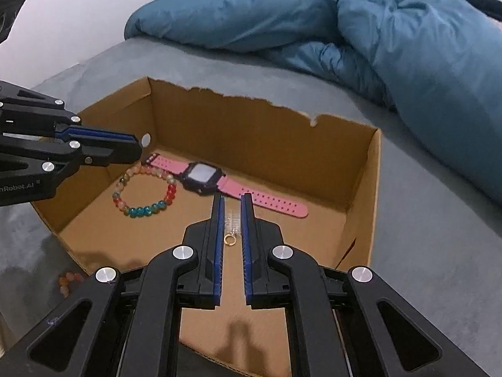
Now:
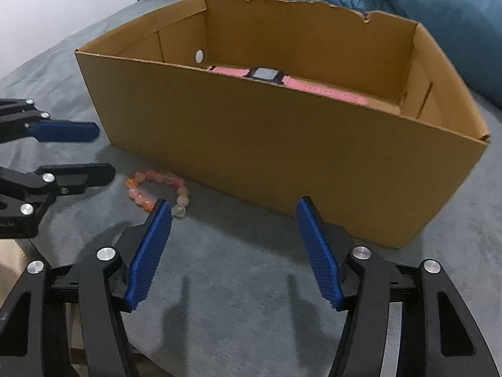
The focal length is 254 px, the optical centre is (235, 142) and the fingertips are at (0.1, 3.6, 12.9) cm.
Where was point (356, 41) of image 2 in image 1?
[302, 143]
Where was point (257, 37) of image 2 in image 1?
[200, 128]
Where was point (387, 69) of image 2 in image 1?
[337, 176]
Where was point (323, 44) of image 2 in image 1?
[265, 143]
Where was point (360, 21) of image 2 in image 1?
[306, 123]
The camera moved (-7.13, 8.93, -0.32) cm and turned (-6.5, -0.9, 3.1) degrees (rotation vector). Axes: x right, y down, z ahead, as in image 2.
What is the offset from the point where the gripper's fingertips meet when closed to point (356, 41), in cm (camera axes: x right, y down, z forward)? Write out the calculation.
In image 1: (302, 143)
Lens distortion: too large to triangulate
Depth ≈ 26.1 cm
Right of the camera ≈ 14.4 cm
Down from the camera ≈ -12.0 cm
From the fingertips = (right, down, depth) − fingertips = (14.4, -12.0, 26.1) − (0.1, 3.6, 12.9) = (14.3, -15.6, 13.2) cm
Between the fingers? no
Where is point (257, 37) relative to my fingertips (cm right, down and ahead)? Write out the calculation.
In image 1: (200, 128)
Lens distortion: too large to triangulate
Depth ≈ 32.1 cm
Right of the camera ≈ 3.0 cm
Down from the camera ≈ -14.0 cm
From the fingertips = (right, down, depth) − fingertips = (3.0, -14.0, 32.1) − (0.1, 3.6, 12.9) = (2.9, -17.6, 19.2) cm
Between the fingers? no
